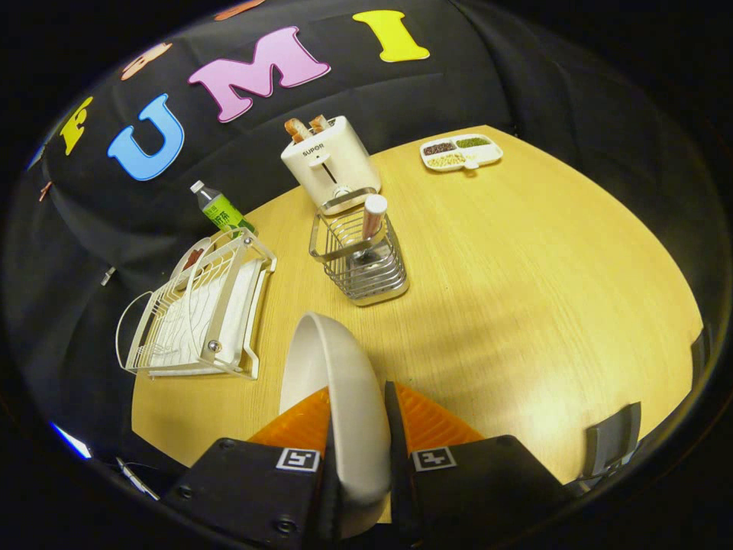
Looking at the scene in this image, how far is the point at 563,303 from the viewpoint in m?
0.18

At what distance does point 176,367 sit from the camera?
0.836 feet

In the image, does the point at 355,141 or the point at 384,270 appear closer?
the point at 384,270

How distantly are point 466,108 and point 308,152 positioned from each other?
1.972ft

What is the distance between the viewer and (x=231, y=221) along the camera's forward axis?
465 mm

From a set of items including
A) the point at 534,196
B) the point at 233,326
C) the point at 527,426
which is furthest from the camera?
the point at 233,326

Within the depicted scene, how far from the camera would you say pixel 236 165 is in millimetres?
600

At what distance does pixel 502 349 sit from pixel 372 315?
13.9 cm

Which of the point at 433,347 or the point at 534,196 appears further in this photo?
the point at 534,196

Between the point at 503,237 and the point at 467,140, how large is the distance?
0.31 m

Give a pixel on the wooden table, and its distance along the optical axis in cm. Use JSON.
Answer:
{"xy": [523, 290], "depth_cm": 20.6}

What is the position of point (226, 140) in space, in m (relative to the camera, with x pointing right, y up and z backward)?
(-0.398, 0.446, -0.529)

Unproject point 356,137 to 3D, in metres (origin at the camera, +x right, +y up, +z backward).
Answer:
(-0.018, 0.269, -0.367)

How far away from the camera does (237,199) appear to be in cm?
69.0

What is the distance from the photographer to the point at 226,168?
1.964ft

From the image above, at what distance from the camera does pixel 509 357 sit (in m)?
0.17

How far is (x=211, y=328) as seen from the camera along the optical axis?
24.2 cm

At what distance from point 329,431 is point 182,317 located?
0.53 meters
